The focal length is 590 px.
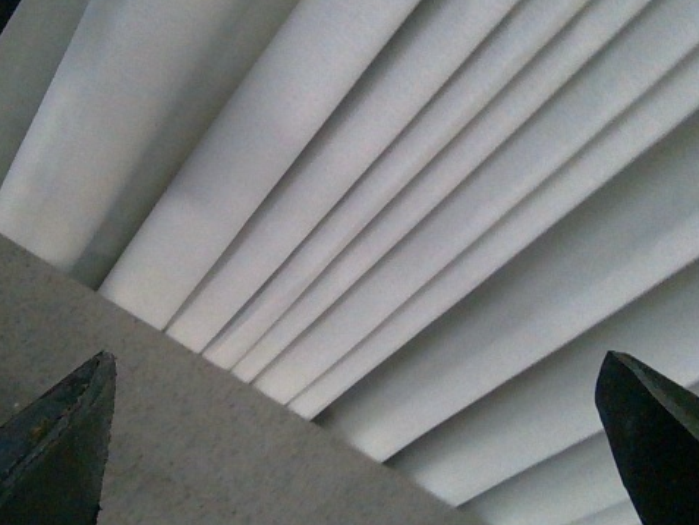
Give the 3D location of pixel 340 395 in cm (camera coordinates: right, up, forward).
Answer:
(-0.9, -12.3, 54.7)

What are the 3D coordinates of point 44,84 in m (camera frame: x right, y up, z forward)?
(-0.205, 0.120, 0.372)

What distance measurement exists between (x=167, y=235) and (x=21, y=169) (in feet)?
0.37

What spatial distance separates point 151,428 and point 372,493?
0.20 meters

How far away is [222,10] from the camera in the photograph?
1.068ft

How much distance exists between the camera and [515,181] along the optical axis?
1.131 ft

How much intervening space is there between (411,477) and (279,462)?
15.7cm

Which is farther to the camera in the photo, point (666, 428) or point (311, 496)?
point (311, 496)

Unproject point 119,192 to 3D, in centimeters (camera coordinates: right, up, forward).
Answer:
(-16.8, 5.1, 41.3)

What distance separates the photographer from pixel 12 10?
0.873ft

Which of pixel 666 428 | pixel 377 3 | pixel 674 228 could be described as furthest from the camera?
pixel 674 228

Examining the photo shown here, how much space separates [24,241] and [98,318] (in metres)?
0.08

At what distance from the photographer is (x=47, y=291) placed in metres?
0.42

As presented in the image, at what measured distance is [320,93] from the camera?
322 millimetres

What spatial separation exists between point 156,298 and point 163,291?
0.01 m

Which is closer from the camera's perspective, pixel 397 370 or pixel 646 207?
pixel 646 207

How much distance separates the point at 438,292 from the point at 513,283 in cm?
6.6

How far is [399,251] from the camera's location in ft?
1.29

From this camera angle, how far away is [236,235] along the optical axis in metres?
0.40

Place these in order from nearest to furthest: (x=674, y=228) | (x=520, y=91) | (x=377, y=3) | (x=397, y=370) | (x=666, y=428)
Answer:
(x=666, y=428)
(x=377, y=3)
(x=520, y=91)
(x=674, y=228)
(x=397, y=370)

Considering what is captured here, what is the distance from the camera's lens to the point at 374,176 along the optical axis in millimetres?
356

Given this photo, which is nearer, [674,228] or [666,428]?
[666,428]

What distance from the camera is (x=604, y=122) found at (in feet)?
1.03
